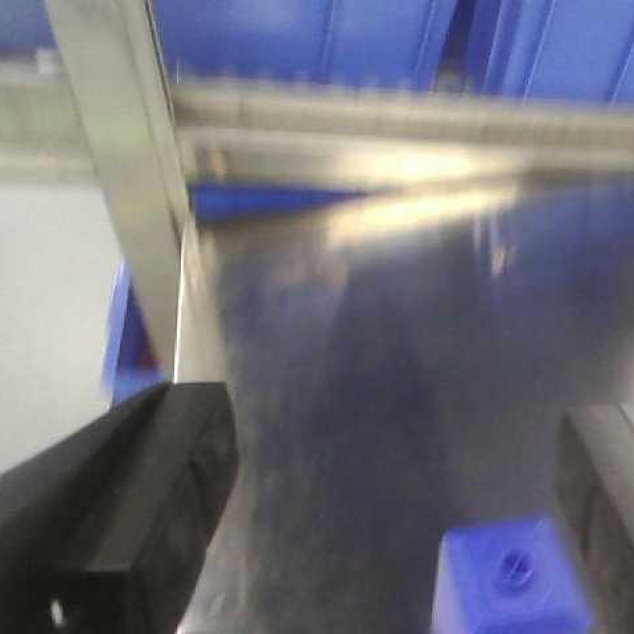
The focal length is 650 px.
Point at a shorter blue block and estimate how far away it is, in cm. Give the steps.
Location: (506, 573)
Opposite edges: (437, 574), (575, 574)
Size in pixels = 575 - 437 = 138 px
Physical size ≈ 5.3 cm
Depth = focal length * physical size / size in pixels = 650 * 5.3 / 138 = 25.0 cm
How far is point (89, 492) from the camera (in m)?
0.082
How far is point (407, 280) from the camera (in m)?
0.519
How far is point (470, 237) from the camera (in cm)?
57.7
